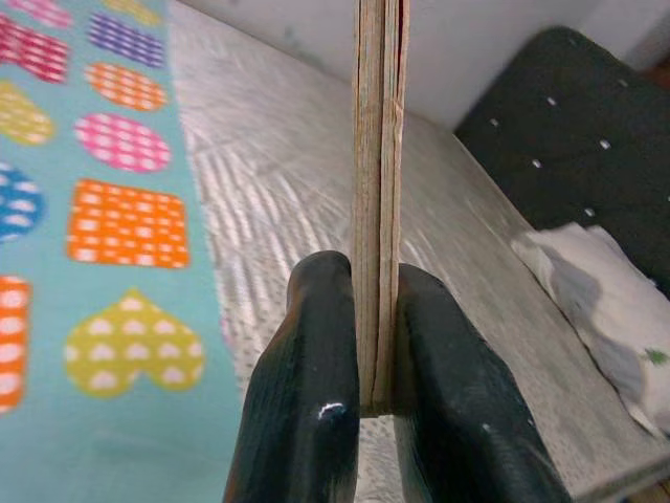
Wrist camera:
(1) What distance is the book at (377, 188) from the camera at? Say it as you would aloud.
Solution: Eight centimetres
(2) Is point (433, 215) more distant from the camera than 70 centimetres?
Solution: Yes
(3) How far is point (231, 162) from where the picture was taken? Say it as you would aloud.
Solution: Seventy-four centimetres
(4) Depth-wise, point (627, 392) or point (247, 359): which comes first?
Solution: Point (247, 359)
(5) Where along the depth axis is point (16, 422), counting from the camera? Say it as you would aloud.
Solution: Thirty-three centimetres
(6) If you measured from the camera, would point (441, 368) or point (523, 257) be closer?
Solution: Point (441, 368)
